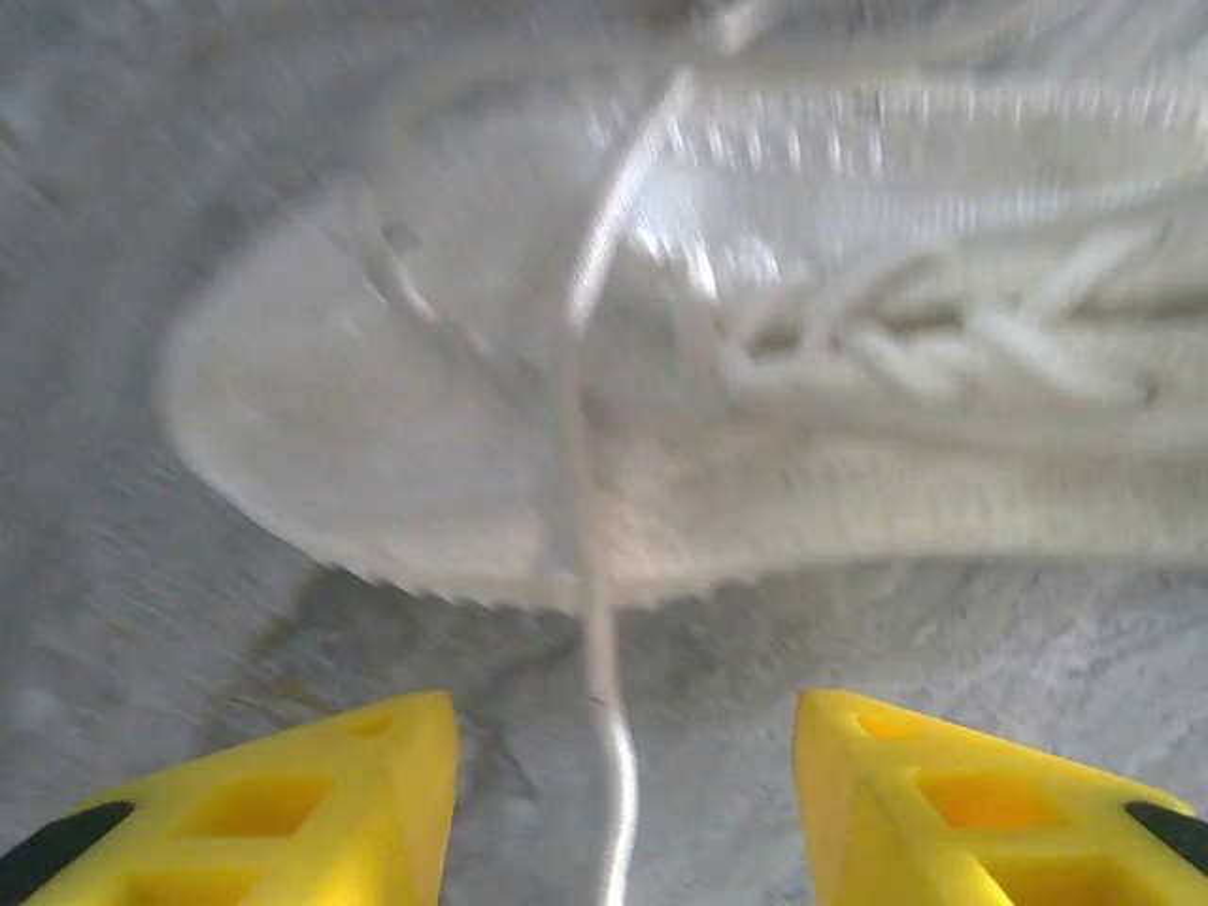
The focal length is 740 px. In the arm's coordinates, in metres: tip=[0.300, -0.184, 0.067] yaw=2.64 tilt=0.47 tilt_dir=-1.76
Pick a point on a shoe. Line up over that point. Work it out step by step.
Shoe: at (899, 329)
Spot straight below the gripper: (667, 629)
Error right in the image ≈ 0.034 m
Error up in the image ≈ 0.051 m
Image right, in the arm's axes = (cos(yaw), sin(yaw)) = (cos(2.64), sin(2.64)) = (-0.877, 0.481)
Image up, in the arm's axes = (-sin(yaw), cos(yaw)) = (-0.481, -0.877)
Move = error right × image right + error up × image up = 0.034 × (-0.877, 0.481) + 0.051 × (-0.481, -0.877) = (-0.054, -0.028) m
Goal = tip + move = (0.300, -0.184) + (-0.054, -0.028) = (0.246, -0.212) m
Length of the move = √((-0.054)² + (-0.028)²) = 0.061 m
Lined up before moving (within 0.02 m)? 0.061 ≥ 0.02, so no
